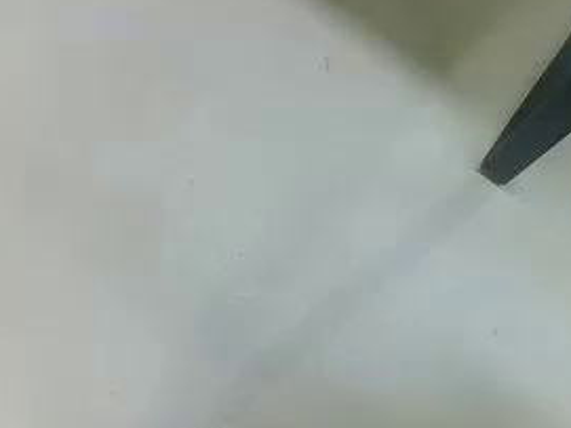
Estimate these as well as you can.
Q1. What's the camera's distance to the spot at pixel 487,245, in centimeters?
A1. approximately 26 cm

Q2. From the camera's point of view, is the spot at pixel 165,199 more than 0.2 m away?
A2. yes

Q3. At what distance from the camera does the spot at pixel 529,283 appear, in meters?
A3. approximately 0.25 m

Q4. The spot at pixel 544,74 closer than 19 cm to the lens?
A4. no

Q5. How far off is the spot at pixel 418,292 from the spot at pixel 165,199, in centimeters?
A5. approximately 9 cm

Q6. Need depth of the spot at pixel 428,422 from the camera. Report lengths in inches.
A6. approximately 10 in

